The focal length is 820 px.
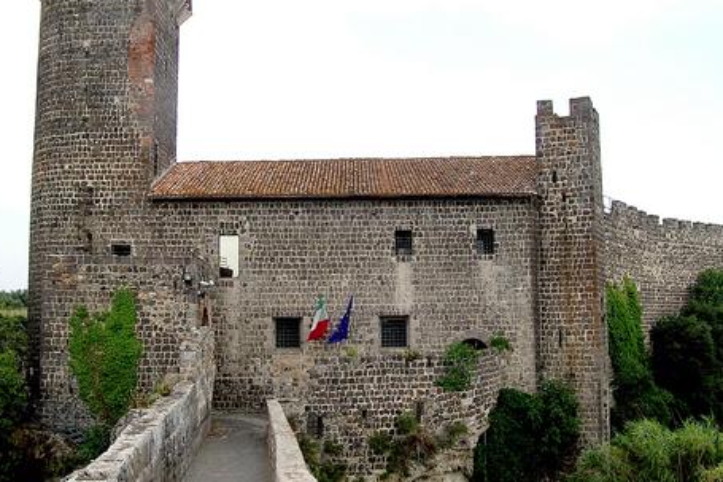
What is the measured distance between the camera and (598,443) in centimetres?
2359

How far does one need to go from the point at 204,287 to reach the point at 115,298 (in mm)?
2870

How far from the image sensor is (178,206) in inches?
944

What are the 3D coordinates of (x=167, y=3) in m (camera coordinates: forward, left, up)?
(25.75, 6.15, 7.50)

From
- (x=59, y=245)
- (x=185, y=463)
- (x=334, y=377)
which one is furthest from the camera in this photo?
(x=59, y=245)

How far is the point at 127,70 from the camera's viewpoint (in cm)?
2403

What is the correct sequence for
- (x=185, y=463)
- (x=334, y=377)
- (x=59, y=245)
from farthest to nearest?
(x=59, y=245) > (x=334, y=377) > (x=185, y=463)

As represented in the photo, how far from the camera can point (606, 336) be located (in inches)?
992

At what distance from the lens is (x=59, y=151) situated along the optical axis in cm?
2390

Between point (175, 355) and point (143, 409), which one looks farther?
point (175, 355)

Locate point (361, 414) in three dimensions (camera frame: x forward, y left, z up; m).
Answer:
(19.01, 0.00, -4.04)

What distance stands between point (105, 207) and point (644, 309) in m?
19.2

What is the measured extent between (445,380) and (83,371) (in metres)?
9.18

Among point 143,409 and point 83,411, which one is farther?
point 83,411

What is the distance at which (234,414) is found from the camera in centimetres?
2205

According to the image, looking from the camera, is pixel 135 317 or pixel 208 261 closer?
pixel 135 317

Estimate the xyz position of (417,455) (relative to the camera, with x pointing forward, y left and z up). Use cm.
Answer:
(1944, -132, -510)

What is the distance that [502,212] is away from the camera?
80.6 feet

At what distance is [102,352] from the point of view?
2016 cm

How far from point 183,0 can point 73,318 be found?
1151 cm

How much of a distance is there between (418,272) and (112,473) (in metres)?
15.7

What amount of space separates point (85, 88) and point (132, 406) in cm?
1099

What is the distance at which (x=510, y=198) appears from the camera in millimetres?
24454
